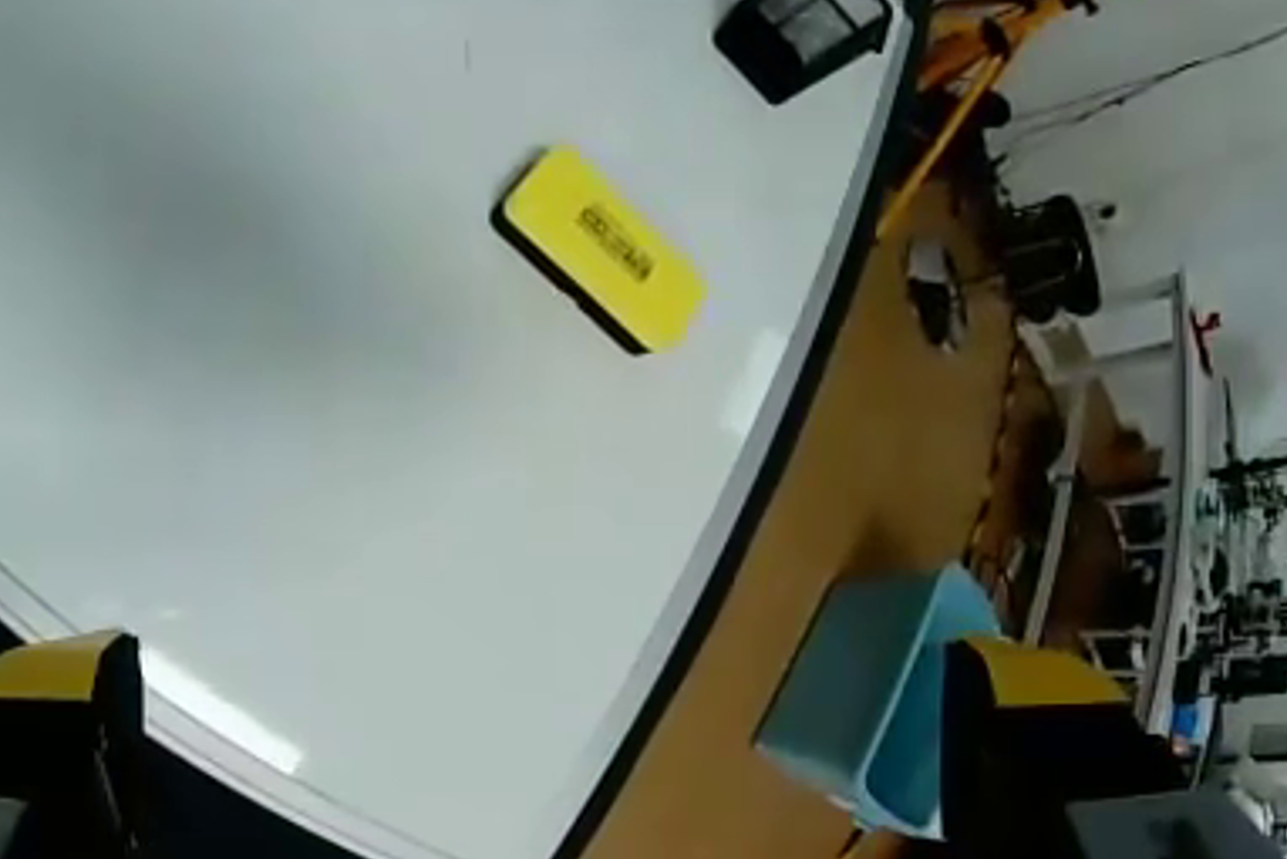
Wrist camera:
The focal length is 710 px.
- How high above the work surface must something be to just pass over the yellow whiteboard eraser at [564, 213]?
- 2.7 cm
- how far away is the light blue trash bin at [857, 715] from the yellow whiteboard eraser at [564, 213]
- 125.8 cm
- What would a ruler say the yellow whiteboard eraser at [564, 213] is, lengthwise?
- 11.0 cm
